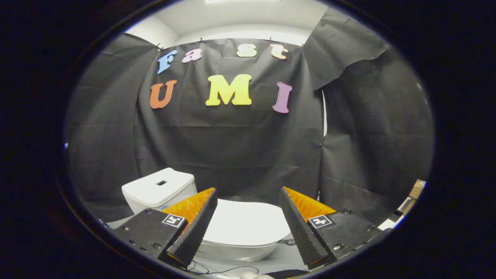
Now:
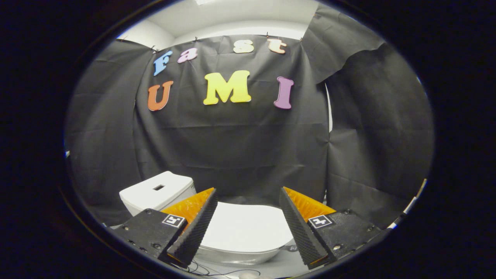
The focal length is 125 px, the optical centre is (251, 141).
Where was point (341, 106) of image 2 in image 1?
[336, 112]
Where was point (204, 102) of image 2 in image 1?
[206, 103]
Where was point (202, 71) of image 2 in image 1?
[206, 73]
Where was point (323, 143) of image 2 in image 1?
[317, 147]
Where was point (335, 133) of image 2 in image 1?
[329, 138]
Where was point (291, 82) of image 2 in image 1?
[290, 87]
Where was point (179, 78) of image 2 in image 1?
[182, 77]
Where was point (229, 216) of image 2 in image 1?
[229, 213]
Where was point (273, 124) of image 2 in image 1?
[271, 127]
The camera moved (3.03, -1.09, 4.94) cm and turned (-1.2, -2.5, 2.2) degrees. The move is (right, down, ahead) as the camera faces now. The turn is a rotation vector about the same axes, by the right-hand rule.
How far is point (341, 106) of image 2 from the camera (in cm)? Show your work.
Same point in image 1: (336, 112)
Lens distortion: too large to triangulate
Depth by eye ≈ 71.2 cm
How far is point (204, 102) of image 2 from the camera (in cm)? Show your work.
Same point in image 1: (206, 103)
Lens distortion: too large to triangulate
Depth by eye ≈ 92.6 cm
